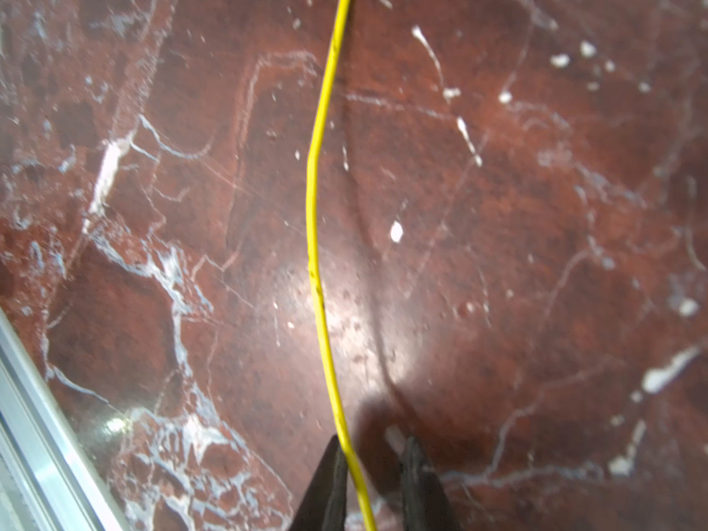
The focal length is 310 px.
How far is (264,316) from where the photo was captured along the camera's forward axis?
117 millimetres

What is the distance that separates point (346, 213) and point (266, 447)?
3.39 inches

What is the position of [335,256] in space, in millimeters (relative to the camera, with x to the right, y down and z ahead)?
(-6, -3, 105)

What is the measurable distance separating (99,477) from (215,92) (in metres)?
0.178

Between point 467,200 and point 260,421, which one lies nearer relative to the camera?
point 467,200

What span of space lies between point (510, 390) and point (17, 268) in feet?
0.833

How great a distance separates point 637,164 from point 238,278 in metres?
0.126

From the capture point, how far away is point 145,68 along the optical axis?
0.140m

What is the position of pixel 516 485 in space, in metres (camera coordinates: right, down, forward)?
(0.045, 0.057, 0.083)

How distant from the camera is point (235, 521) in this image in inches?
4.88

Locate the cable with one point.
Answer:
[316, 279]

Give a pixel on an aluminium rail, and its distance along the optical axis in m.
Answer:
[12,375], 0.188 m

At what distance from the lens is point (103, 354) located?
0.156m

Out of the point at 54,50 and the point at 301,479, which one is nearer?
the point at 301,479

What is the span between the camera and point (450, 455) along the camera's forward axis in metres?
0.090

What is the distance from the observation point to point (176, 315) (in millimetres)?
135

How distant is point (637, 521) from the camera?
7.2 centimetres

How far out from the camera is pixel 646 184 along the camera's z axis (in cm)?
7.1

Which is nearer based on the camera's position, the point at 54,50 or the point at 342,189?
the point at 342,189
